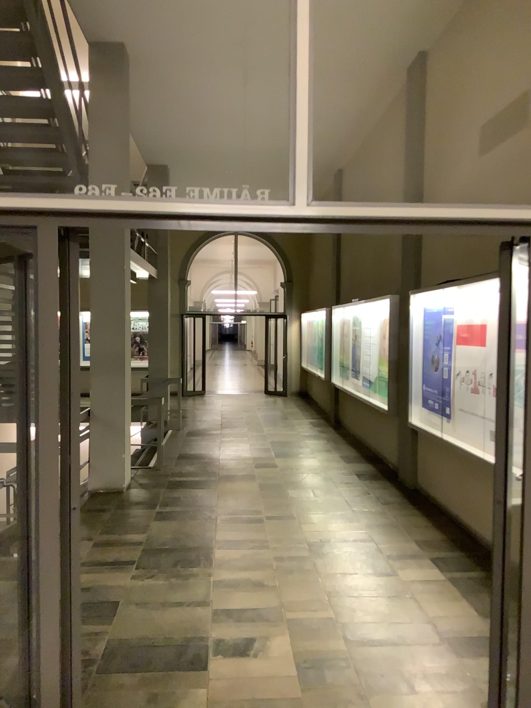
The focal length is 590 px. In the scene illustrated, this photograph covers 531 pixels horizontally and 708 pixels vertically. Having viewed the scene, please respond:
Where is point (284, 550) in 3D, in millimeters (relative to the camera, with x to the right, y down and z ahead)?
(160, 1595, 4578)

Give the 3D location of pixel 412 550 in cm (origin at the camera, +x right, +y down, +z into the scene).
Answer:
(117, 162, 465)

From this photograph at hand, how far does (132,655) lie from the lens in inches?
122

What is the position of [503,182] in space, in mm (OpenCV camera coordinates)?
(1859, -1273, 4559)

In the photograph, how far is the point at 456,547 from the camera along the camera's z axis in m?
4.72

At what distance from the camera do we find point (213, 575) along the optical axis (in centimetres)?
412

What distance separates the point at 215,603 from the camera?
3.72 meters

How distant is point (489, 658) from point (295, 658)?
109 cm

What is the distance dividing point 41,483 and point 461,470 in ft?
12.6

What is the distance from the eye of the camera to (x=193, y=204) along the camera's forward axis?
195cm

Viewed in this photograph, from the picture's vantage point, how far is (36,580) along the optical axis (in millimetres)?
1971

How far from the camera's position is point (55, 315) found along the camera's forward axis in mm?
2074

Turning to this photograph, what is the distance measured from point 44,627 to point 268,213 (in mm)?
1595

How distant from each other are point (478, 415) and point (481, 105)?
2.53 m

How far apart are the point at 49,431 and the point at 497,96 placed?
425 cm

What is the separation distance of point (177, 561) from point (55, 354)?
277cm

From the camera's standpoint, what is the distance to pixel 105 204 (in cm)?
194

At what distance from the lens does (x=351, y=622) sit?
11.5 ft
